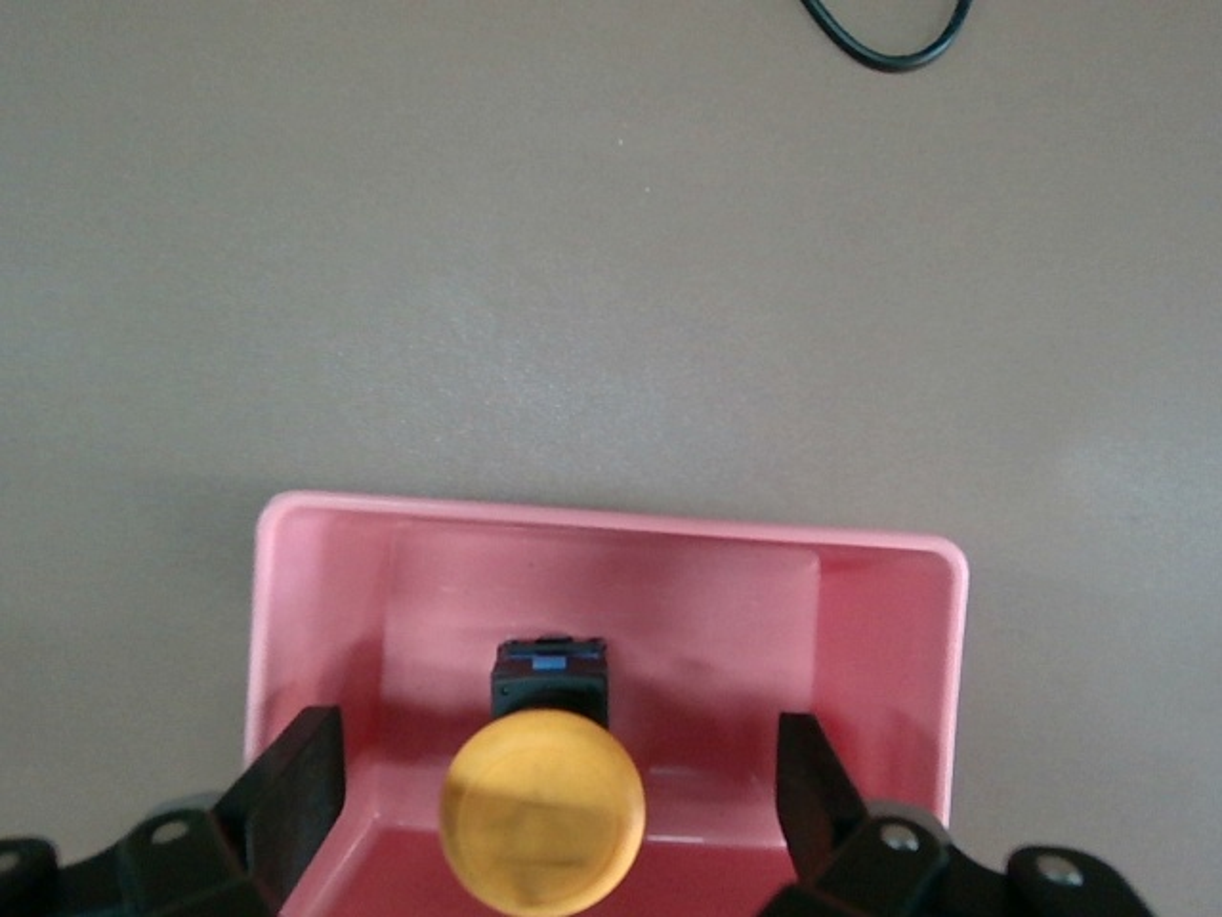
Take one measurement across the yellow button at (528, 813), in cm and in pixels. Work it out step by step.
Physical size ≈ 3.8 cm
Edge pixels: (442, 813), (644, 813)
Apparent size = 644 - 442 = 202 px
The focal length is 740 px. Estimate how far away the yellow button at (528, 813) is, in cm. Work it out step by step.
Distance from the camera = focal length * physical size / apparent size = 740 * 3.8 / 202 = 13.9 cm
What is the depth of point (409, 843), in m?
0.206
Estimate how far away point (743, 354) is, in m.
0.221
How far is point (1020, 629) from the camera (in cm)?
22.3
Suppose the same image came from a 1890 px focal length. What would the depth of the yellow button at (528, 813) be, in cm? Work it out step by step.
Distance from the camera = focal length * physical size / apparent size = 1890 * 3.8 / 202 = 35.6 cm
